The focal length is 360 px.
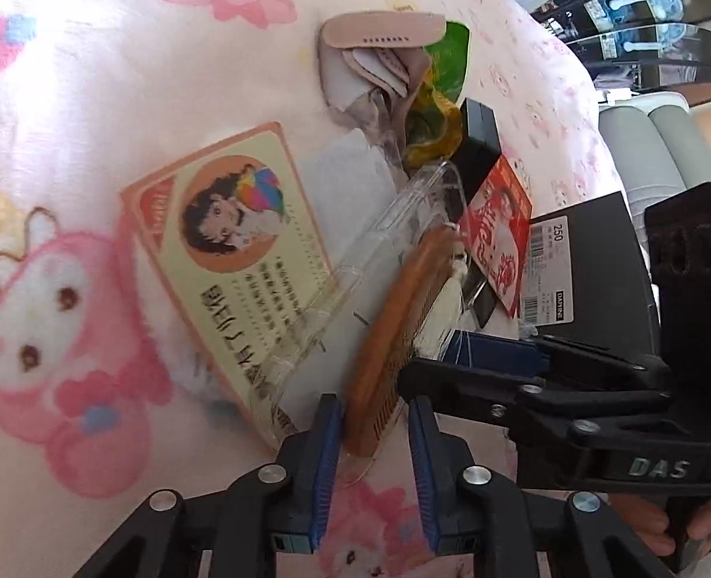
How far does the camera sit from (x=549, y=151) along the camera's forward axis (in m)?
0.505

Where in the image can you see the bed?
[51, 76]

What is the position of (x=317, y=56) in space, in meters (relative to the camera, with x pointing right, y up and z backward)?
(-0.022, 0.128, -0.170)

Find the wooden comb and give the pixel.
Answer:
(397, 330)

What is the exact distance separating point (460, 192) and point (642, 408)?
0.474 feet

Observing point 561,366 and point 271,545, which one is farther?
point 561,366

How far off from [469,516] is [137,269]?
0.106 meters

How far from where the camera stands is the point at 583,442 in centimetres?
8.1

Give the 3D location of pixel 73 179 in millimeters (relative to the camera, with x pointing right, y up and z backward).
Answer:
(-83, 34, -80)

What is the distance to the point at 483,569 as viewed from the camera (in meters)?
0.049

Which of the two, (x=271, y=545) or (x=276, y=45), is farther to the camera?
(x=276, y=45)

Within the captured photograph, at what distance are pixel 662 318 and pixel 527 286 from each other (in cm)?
17.4

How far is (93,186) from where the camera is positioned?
8.5 centimetres

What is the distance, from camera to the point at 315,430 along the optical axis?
0.095 m

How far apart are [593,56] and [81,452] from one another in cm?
247.5

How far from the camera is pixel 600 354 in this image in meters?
0.152

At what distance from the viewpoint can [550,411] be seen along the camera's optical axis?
3.75 inches

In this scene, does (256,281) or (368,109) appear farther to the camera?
(368,109)

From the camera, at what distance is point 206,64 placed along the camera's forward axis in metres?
0.121
